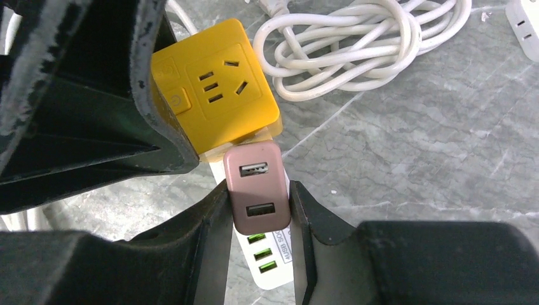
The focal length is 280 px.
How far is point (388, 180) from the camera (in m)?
0.228
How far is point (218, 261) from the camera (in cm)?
11.0
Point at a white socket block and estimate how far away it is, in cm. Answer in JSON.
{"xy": [522, 28], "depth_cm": 23.1}
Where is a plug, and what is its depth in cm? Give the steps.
Position in the image: (253, 160)
Edge pixels: (250, 143), (264, 232)
Apparent span = √((264 - 250)² + (232 - 143)²) = 90 px
Physical span ≈ 3.9 cm
Distance from the camera = focal length · physical span / apparent span = 280 · 3.9 / 90 = 12.1 cm
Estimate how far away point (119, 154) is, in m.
0.097
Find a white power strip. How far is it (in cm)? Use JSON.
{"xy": [266, 248], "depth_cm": 19.3}
